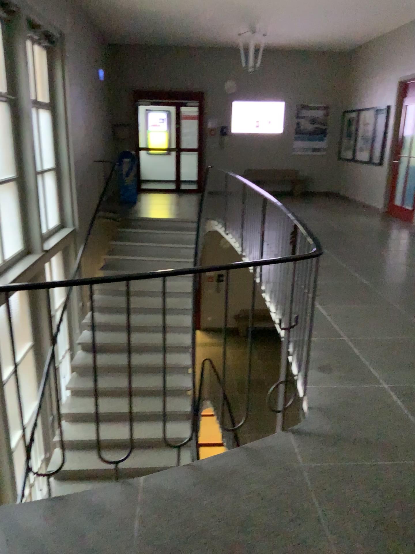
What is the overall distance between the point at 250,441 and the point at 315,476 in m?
0.36

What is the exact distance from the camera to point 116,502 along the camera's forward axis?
6.04ft

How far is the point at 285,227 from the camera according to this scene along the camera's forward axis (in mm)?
4090

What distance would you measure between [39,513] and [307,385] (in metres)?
1.60

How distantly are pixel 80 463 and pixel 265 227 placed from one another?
2.83 m

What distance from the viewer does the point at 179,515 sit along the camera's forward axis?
5.88ft

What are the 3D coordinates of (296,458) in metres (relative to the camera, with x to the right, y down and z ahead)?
(0.41, 0.86, 2.12)

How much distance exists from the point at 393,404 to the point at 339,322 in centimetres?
119

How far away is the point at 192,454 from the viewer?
213 centimetres

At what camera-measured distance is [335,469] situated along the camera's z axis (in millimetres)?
2055

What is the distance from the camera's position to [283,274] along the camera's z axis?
4.19m

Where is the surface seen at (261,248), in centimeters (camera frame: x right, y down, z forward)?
(51, -21, 432)

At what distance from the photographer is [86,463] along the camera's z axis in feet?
6.36

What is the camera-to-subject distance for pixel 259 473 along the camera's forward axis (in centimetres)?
202

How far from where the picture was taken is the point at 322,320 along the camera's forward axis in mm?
3742

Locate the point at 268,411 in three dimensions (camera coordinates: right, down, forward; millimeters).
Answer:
(321, 733, 2408)
